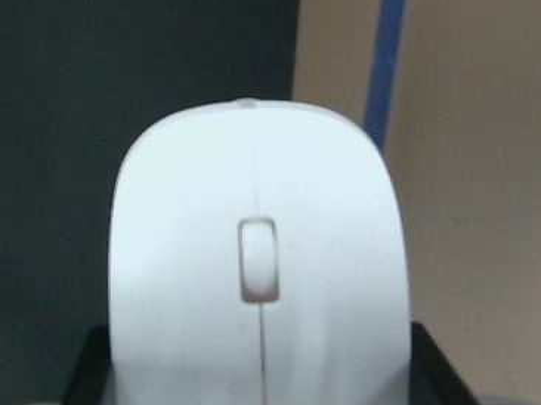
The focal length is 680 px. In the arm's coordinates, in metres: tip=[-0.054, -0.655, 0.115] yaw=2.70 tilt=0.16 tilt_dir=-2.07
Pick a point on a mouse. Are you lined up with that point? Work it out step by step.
Mouse: pixel (259, 257)
Spot straight below the gripper: (256, 363)
Error right in the image ≈ -0.001 m
Error up in the image ≈ 0.028 m
Image right, in the arm's axes = (cos(yaw), sin(yaw)) = (cos(2.70), sin(2.70)) = (-0.904, 0.427)
Image up, in the arm's axes = (-sin(yaw), cos(yaw)) = (-0.427, -0.904)
Move = error right × image right + error up × image up = -0.001 × (-0.904, 0.427) + 0.028 × (-0.427, -0.904) = (-0.011, -0.026) m
Goal = tip + move = (-0.054, -0.655) + (-0.011, -0.026) = (-0.065, -0.681) m
Distance to move = √((-0.011)² + (-0.026)²) = 0.028 m
Lined up (within 0.02 m)? 0.028 ≥ 0.02, so no
